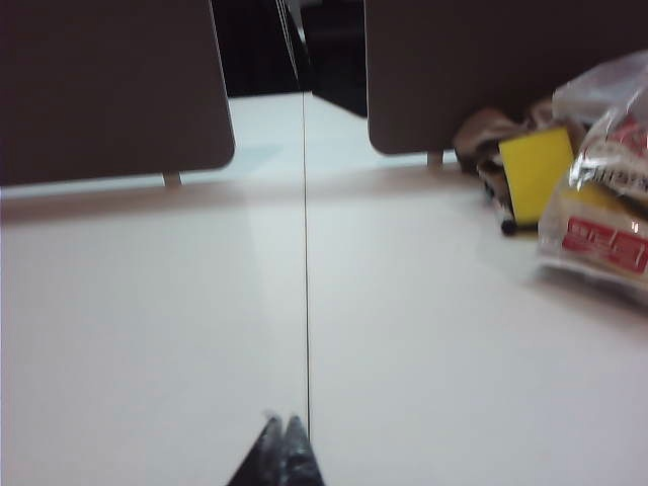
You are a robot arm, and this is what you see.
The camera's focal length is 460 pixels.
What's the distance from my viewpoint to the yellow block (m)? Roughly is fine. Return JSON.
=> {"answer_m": 0.48}
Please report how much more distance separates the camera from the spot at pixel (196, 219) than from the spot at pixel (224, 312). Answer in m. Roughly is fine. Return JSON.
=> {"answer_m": 0.19}
